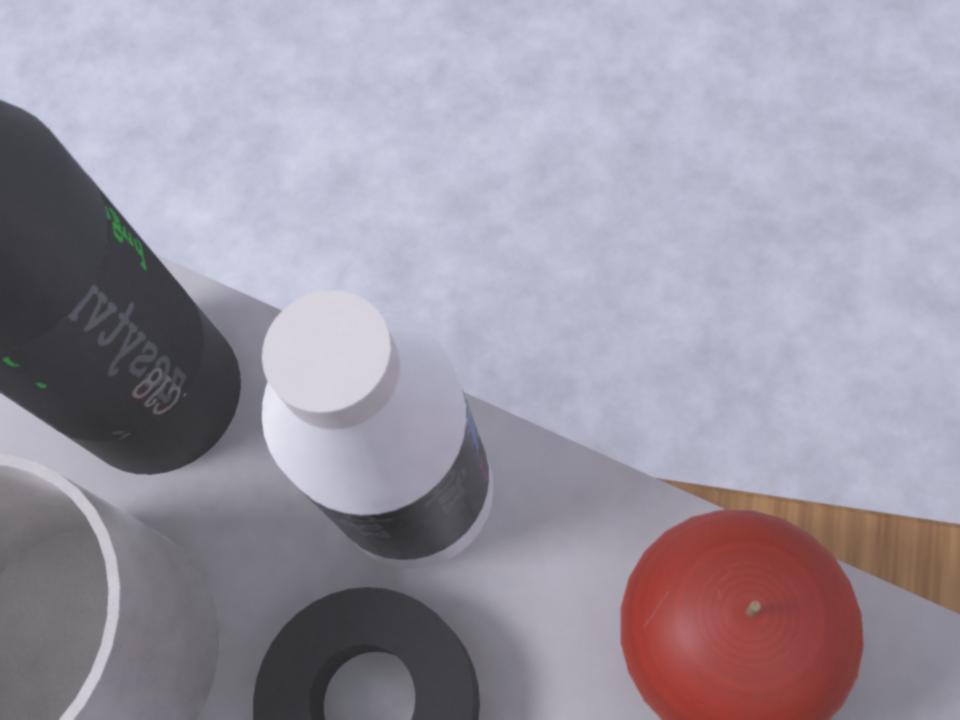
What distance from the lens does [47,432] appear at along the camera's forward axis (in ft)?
1.333

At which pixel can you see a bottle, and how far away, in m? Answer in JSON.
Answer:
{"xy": [375, 429], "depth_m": 0.277}

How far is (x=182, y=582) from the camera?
1.156 feet

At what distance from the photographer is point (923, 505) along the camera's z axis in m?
1.208

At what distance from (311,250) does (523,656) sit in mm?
1076

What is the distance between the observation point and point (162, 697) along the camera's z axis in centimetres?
33.3

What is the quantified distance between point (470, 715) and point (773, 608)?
0.097 m

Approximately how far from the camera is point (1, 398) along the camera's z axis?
1.354 ft

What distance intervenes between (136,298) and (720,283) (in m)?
1.072

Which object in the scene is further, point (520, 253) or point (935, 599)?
point (520, 253)

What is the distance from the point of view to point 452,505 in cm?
32.9

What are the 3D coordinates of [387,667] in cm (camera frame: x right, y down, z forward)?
(-2.9, 9.7, 36.5)

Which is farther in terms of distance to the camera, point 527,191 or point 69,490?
point 527,191

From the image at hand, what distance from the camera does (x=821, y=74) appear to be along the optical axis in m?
1.403

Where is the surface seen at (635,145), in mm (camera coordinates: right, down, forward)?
(188, -259, 1395)

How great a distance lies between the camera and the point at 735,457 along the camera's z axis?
4.091 feet

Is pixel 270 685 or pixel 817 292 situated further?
pixel 817 292

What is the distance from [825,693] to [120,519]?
0.198m
